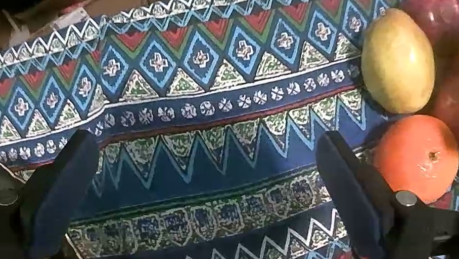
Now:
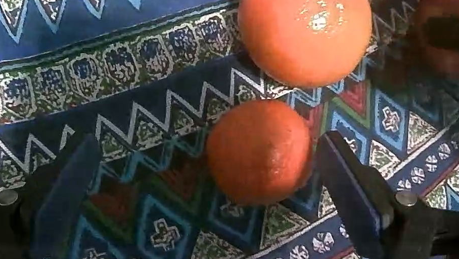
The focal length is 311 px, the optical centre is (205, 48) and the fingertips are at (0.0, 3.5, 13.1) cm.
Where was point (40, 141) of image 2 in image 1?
[246, 247]
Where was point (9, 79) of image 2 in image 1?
[222, 204]
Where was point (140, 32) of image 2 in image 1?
[314, 168]
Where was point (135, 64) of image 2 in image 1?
[312, 191]
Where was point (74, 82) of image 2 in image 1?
[271, 206]
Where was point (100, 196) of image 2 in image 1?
out of view
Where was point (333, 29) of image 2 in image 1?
[440, 171]
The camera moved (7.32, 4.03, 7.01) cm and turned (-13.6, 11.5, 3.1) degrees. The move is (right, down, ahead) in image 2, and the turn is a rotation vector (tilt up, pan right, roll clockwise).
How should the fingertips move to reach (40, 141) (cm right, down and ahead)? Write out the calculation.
Match in image 1: (246, 247)
Lens distortion: too large to triangulate
Depth ~ 12.7 cm
Right of the camera ~ -7.8 cm
Down from the camera ~ 4.3 cm
From the fingertips = (right, down, depth) - fingertips = (-7.8, 4.3, 12.7) - (0.0, 3.5, 13.1) = (-7.8, 0.8, -0.4) cm
Between the fingers? no
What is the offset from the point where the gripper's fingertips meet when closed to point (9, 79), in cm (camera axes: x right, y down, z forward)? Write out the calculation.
Match in image 1: (222, 204)
Lens distortion: too large to triangulate
Depth ~ 13.2 cm
Right of the camera ~ -9.8 cm
Down from the camera ~ 1.5 cm
From the fingertips = (right, down, depth) - fingertips = (-9.8, 1.5, 13.2) - (0.0, 3.5, 13.1) = (-9.8, -2.0, 0.1) cm
Between the fingers? no
